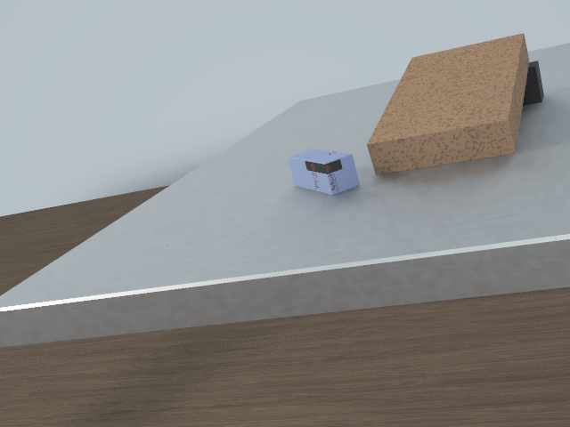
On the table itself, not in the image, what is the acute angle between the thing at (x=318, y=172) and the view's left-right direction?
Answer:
roughly 66°
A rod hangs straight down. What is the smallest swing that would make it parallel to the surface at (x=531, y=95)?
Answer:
roughly 0°
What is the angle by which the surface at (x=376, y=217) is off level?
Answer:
roughly 0°
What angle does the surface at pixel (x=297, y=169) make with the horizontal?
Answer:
roughly 90°
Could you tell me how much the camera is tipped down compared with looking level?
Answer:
roughly 14°
